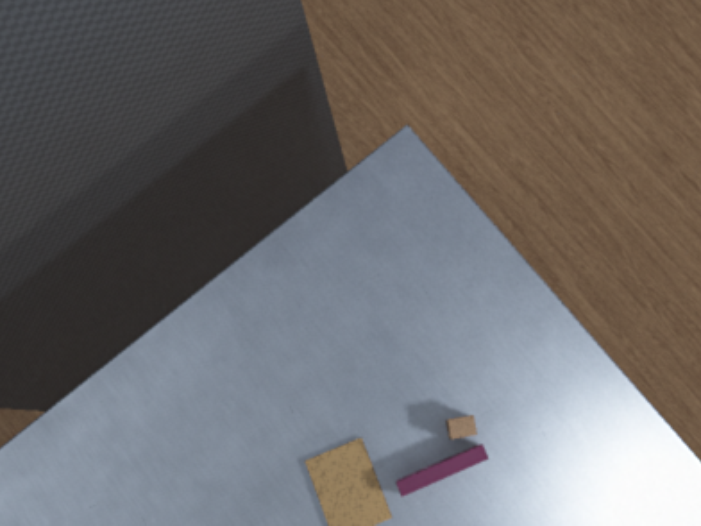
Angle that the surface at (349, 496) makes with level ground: 0°
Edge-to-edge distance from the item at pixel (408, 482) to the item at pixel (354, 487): 0.7 in
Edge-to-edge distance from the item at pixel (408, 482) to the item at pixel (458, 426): 0.4 in
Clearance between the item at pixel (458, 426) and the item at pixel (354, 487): 3.2 in
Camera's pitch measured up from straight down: 11°
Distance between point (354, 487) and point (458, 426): 5.0 in
